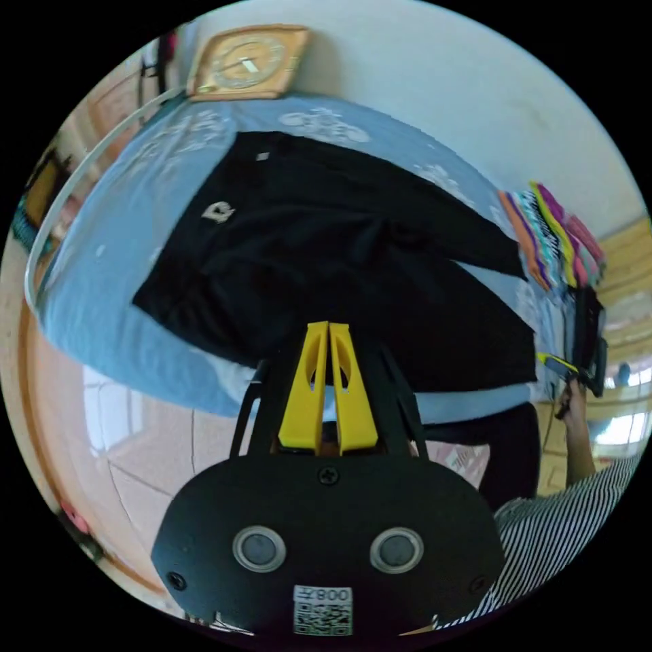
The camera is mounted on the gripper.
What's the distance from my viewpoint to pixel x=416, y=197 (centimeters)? 52.3 centimeters
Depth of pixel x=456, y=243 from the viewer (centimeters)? 53.5 centimeters
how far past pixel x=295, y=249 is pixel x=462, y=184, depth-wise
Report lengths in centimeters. 31.3 centimeters
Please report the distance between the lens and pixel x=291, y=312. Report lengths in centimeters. 35.2 centimeters
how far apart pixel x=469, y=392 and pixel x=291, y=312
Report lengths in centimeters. 52.6 centimeters
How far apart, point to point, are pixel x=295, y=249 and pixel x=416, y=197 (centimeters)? 49.5 centimeters
